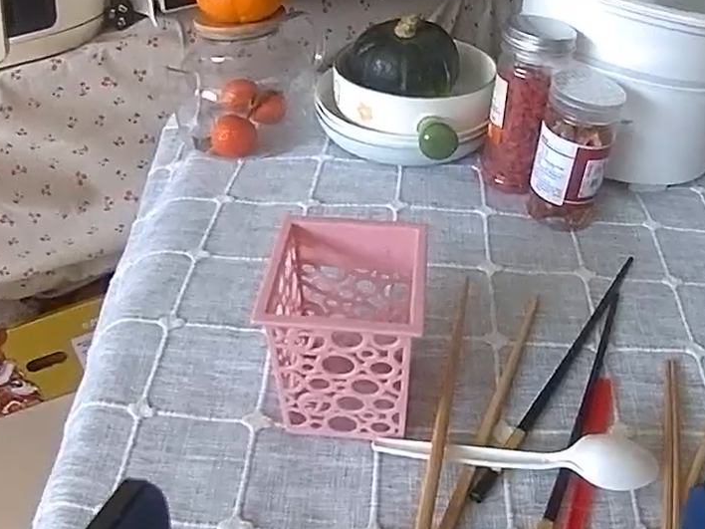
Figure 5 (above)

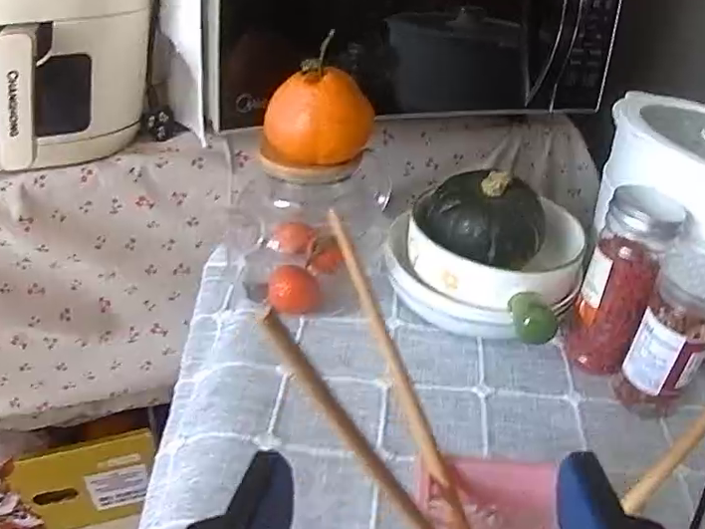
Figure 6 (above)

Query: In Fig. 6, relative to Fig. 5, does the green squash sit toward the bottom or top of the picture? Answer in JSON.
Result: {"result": "bottom"}
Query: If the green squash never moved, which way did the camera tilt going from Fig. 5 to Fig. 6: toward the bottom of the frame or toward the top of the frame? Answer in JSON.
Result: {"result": "toward the top of the frame"}
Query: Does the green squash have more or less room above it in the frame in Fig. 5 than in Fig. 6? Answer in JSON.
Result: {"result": "less"}
